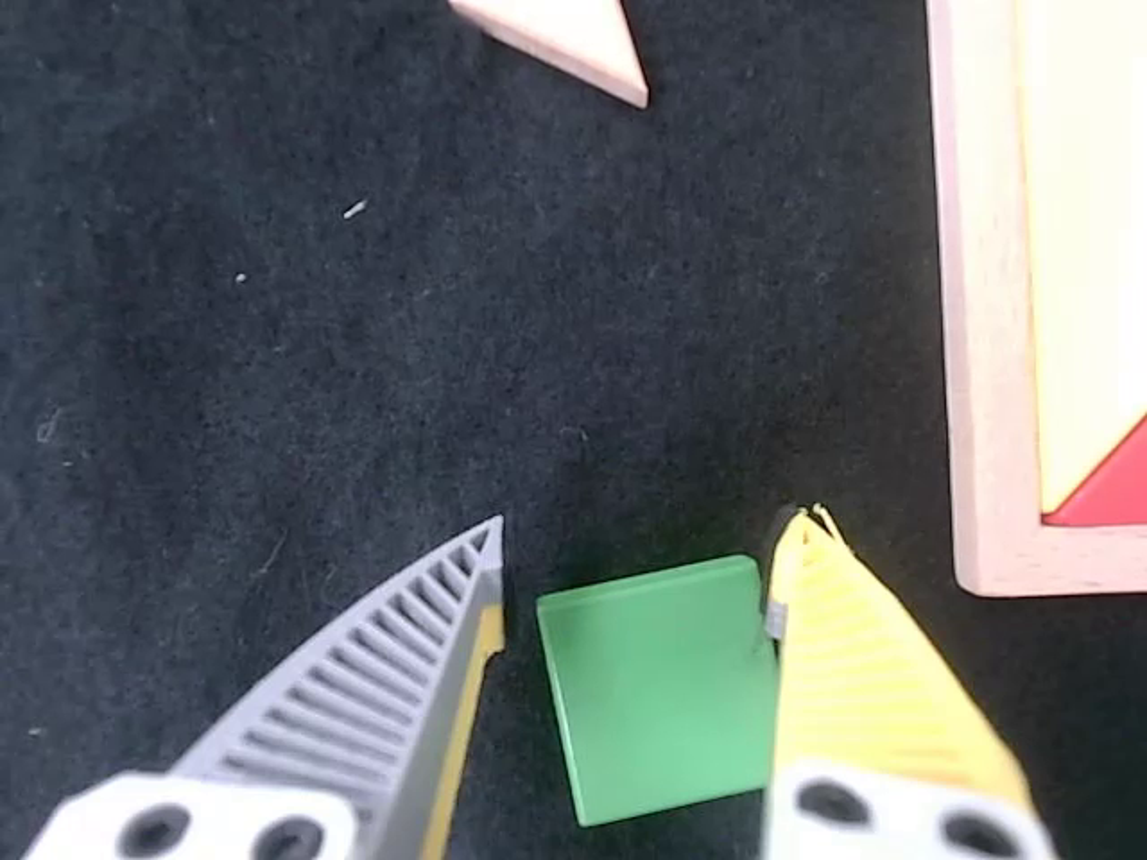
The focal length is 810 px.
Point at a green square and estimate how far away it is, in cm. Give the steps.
Position in the image: (655, 688)
Opposite edges: (644, 575), (689, 803)
Apparent size = √((689 - 644)² + (803 - 575)²) = 232 px
Physical size ≈ 3.5 cm
Distance from the camera = focal length · physical size / apparent size = 810 · 3.5 / 232 = 12.2 cm
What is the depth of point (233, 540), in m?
0.14
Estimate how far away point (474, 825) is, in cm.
13.7
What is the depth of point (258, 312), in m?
0.14
